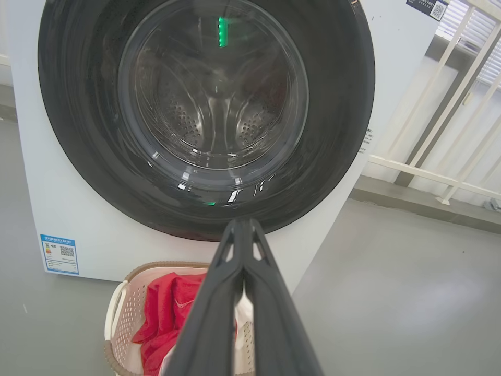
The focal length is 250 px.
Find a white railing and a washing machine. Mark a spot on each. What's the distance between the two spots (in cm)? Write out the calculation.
White railing: pixel (456, 180), depth ≈ 158.3 cm
Washing machine: pixel (206, 106), depth ≈ 43.6 cm
Gap across the image ≈ 138.5 cm
Depth gap = 158.3 - 43.6 = 114.7 cm
Distance = sqrt(gap across the image^2 + depth gap^2) = sqrt(138.5^2 + 114.7^2) = 179.8 cm
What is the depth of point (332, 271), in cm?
90.5
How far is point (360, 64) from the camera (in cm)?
36.9
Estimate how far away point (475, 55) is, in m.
1.285
